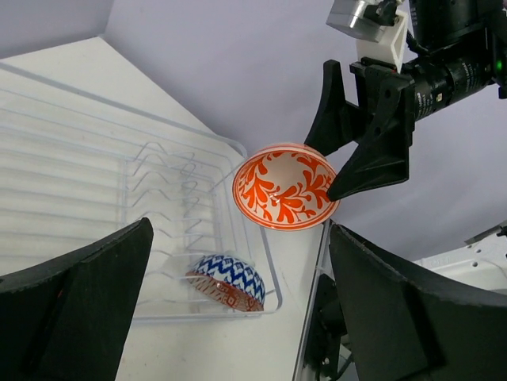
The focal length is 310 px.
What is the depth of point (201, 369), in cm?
42.3
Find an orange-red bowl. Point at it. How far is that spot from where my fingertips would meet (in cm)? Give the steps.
Where the fingertips would meet: pixel (240, 229), depth ≈ 14.9 cm
Orange-red bowl: pixel (280, 186), depth ≈ 33.5 cm
Forward = object depth - fingertip depth = 33.5 - 14.9 = 18.6 cm
Right of the fingertips ≈ 3.7 cm
Down from the fingertips ≈ -2.5 cm
Straight-line distance = √(forward² + right² + down²) = √(18.6² + 3.7² + (-2.5)²) = 19.1 cm
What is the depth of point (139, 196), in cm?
52.0
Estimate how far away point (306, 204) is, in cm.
33.1
